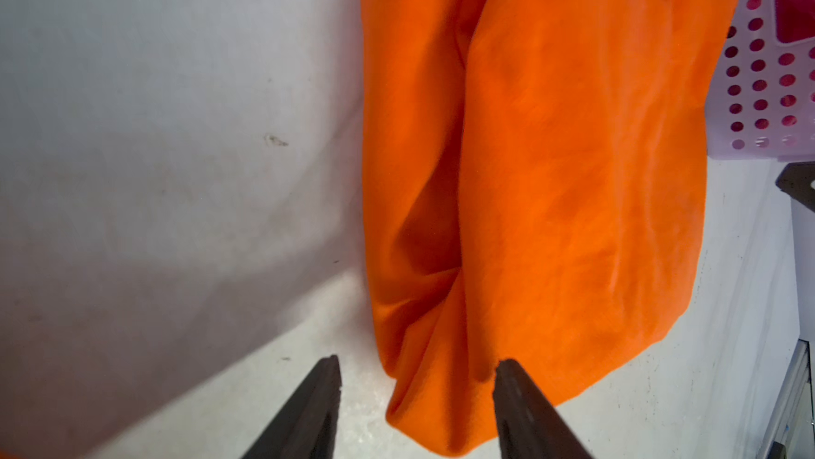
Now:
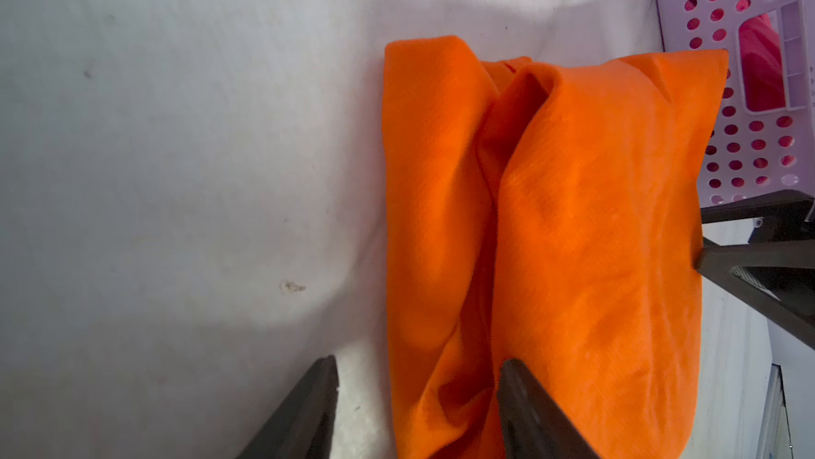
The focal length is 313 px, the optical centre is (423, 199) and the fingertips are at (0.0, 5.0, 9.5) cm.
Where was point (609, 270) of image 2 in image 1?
[575, 144]
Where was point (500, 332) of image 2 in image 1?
[461, 193]
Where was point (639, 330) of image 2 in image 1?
[603, 207]
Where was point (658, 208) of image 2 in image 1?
[650, 118]
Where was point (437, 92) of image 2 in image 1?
out of view
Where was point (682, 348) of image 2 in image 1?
[667, 258]
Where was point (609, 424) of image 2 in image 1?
[569, 296]
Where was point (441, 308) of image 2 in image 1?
[407, 167]
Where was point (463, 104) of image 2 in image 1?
out of view
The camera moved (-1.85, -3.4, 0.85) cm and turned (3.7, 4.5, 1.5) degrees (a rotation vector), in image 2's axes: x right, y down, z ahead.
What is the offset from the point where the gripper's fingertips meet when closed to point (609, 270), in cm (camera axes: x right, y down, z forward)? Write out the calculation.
In image 1: (575, 144)
Lens distortion: small
Without the rotation = (575, 144) rotated by (-3.7, -4.5, -1.5) degrees = (543, 163)
Parallax in y = 163 - 270 = -107 px
Pixels from centre = 163 - 199 = -36 px
Depth = (focal length × move down - pixels from centre × move ahead) / parallax = (313 × (-3.4) - (-36) × 0.85) / (-107) = (-1064.2 - (-30.6)) / (-107) = -1033.6 / (-107) = 9.7 cm
Right of the camera = (x - centre x) × depth / focal length = (609 - 423) × 9.7 / 313 = 5.8 cm
Down from the camera = (y - centre y) × depth / focal length = (270 - 199) × 9.7 / 313 = 2.2 cm
From the fingertips = (right, down, depth) - fingertips = (5.8, 2.2, 9.7) - (0.0, 5.0, 9.5) = (5.8, -2.8, 0.2) cm
Is that point where the fingertips would close? no
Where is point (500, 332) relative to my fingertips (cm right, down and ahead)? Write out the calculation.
In image 1: (461, 193)
Lens distortion: small, but non-square pixels can throw off triangulation
Depth by eye ≈ 9.6 cm
Right of the camera ≈ 2.4 cm
Down from the camera ≈ 3.8 cm
From the fingertips = (right, down, depth) - fingertips = (2.4, 3.8, 9.6) - (0.0, 5.0, 9.5) = (2.4, -1.2, 0.1) cm
Is that point where the fingertips would close? maybe
